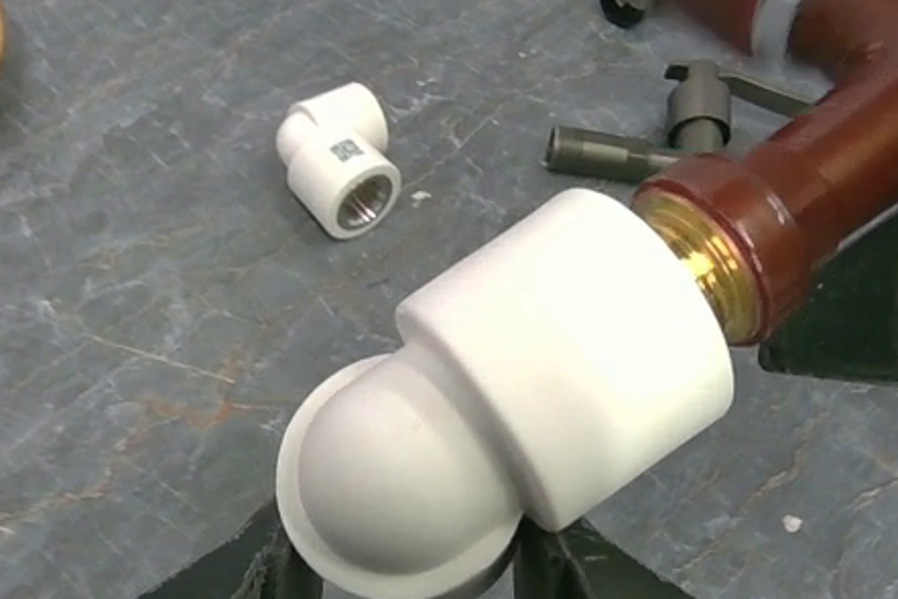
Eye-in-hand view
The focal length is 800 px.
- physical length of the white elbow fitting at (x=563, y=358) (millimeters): 63
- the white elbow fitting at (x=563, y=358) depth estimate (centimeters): 9.5
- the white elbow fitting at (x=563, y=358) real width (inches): 1.4
